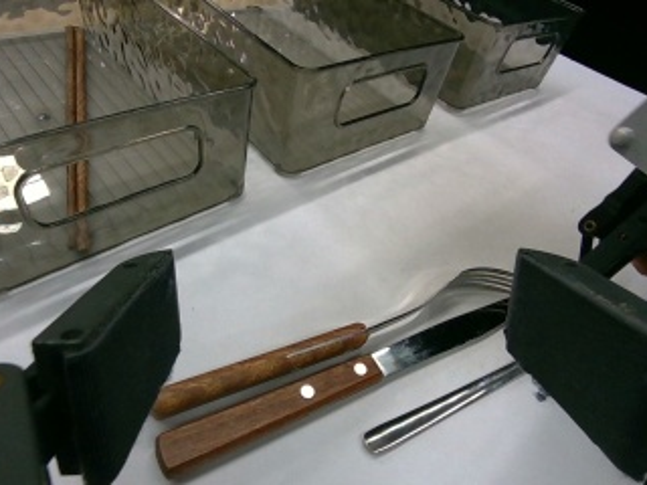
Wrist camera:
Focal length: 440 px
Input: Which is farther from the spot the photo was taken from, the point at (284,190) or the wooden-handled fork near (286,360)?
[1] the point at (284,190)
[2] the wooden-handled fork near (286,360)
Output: 1
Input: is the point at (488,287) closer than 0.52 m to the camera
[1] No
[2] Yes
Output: 2
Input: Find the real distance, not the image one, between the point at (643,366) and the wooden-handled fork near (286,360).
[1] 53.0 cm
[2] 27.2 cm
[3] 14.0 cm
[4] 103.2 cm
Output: 3
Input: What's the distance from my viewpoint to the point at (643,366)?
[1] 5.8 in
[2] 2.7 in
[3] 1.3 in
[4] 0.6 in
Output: 2
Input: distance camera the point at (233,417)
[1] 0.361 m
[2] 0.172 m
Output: 2
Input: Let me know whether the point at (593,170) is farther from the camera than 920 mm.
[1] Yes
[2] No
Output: 2
